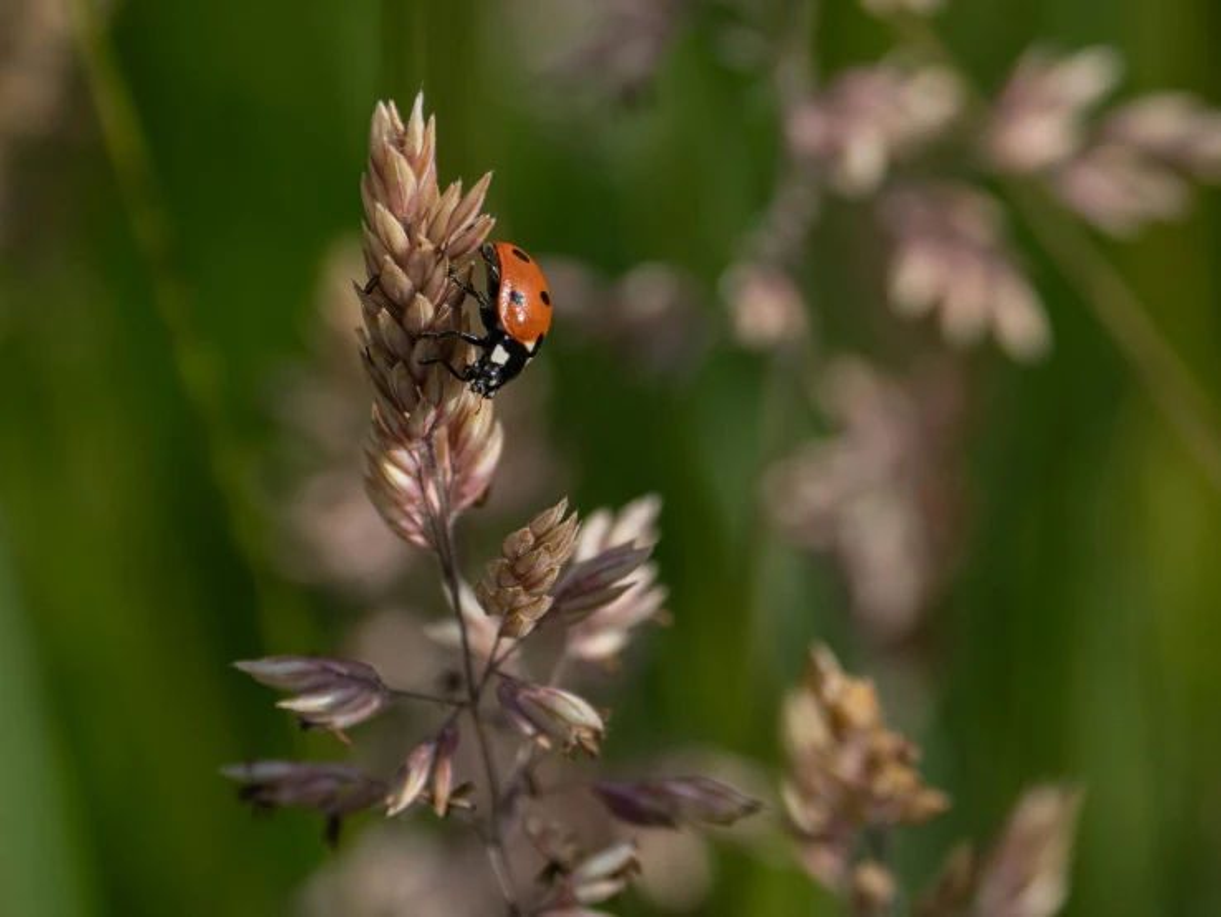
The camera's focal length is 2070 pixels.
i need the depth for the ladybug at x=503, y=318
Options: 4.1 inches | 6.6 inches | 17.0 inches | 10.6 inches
4.1 inches
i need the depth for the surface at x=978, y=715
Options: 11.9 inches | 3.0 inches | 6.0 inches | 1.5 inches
6.0 inches
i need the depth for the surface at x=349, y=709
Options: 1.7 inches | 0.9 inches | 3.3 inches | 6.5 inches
3.3 inches
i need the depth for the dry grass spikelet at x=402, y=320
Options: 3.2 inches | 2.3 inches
3.2 inches
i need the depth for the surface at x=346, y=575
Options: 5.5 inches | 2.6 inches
5.5 inches
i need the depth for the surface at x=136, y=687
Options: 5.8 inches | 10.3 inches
5.8 inches
